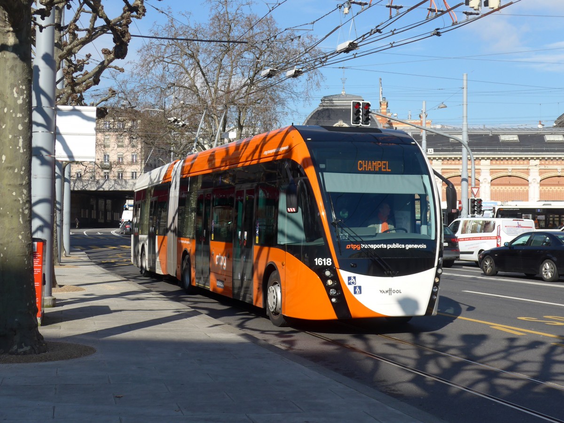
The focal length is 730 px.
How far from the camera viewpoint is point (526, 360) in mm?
8969

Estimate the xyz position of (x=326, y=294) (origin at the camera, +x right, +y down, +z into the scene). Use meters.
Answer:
(0.63, 1.18, 10.44)

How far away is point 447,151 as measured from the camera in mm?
70875

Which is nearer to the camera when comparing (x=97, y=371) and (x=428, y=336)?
(x=97, y=371)

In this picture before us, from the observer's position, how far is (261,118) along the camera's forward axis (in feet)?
135

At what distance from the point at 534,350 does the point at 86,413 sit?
630cm

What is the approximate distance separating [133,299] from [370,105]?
509 inches

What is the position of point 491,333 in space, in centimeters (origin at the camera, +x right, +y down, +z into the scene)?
(318, 185, 1116)

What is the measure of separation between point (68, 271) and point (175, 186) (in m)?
6.98

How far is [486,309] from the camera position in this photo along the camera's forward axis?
14414 mm

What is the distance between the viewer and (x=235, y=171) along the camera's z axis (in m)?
14.2

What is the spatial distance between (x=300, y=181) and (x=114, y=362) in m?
4.19

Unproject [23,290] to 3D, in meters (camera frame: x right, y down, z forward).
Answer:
(-2.91, 0.89, 8.25)

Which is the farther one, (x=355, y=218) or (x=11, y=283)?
(x=355, y=218)

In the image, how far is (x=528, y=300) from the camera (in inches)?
631

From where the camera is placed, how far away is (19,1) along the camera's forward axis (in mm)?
7871

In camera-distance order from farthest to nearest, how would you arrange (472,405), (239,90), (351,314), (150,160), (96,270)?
(150,160), (239,90), (96,270), (351,314), (472,405)

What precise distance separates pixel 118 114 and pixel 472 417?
30.0 m

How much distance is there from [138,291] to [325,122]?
2138 inches

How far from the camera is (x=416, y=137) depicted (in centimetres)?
7431

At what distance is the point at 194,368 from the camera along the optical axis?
304 inches

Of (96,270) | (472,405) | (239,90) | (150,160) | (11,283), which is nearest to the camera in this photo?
(472,405)

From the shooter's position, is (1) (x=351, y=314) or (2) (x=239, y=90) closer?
(1) (x=351, y=314)
